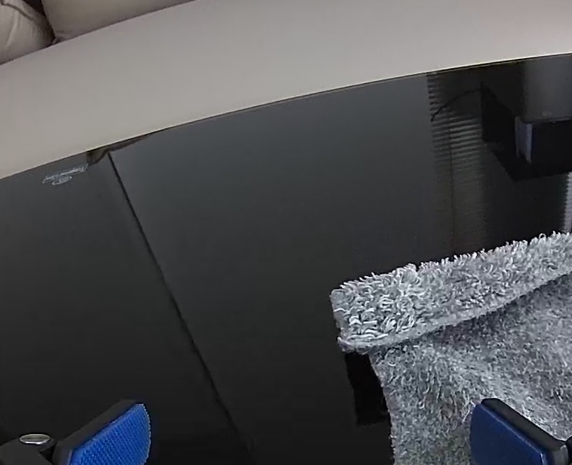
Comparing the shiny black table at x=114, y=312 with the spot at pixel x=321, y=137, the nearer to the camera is the shiny black table at x=114, y=312.
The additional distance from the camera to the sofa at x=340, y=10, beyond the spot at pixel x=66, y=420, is 0.513 meters.
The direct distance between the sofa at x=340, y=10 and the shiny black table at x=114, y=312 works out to 0.593 meters.
